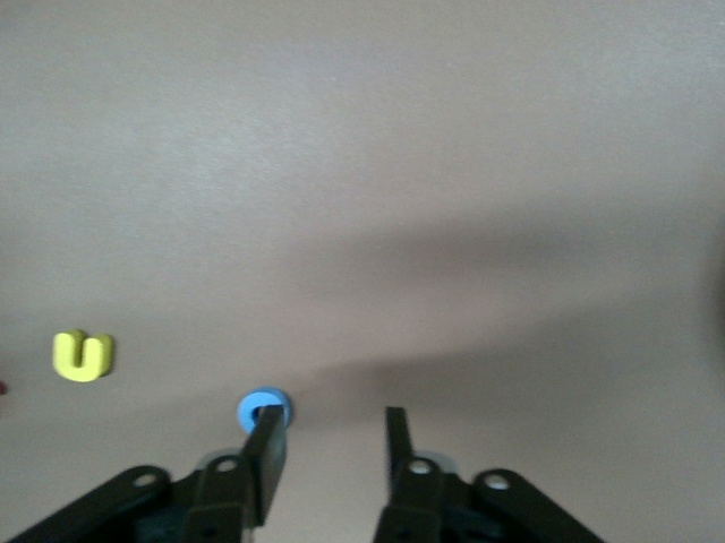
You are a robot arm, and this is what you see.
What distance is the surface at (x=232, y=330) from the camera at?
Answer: Looks like 8.6 inches.
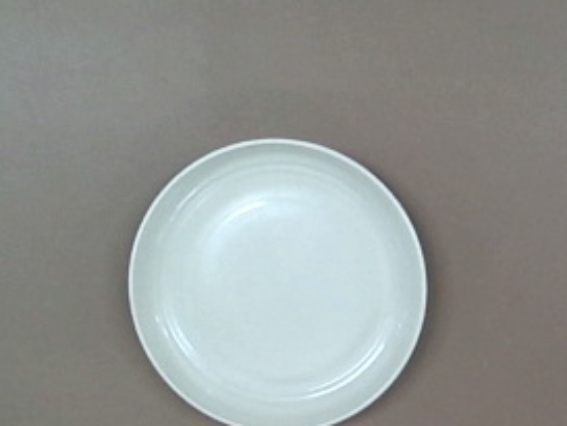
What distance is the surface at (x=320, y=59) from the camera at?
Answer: Looks like 21.7 inches.
